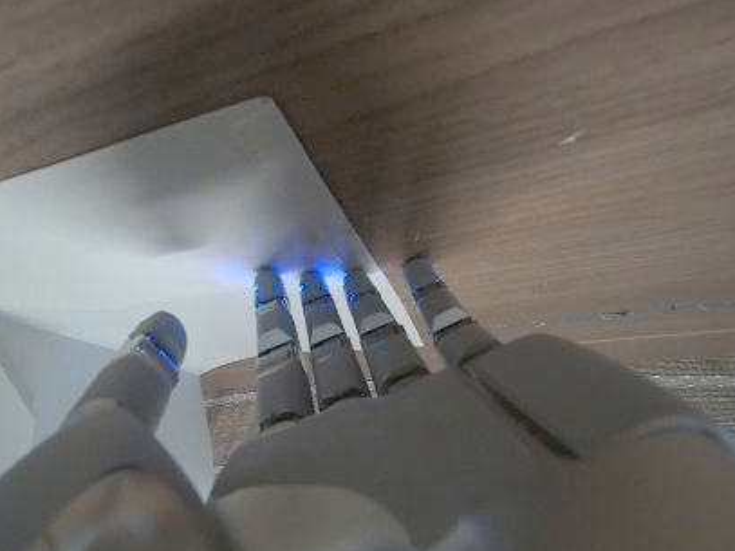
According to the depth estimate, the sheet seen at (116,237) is 5.6 in from the camera.
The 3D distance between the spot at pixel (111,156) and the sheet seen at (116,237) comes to 1.8 in.
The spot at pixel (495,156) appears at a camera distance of 5.0 in.
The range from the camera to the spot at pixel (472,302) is 10.4 in.
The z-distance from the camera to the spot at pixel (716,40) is 3.8 in.
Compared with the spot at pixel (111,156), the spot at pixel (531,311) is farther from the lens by 7.2 in.
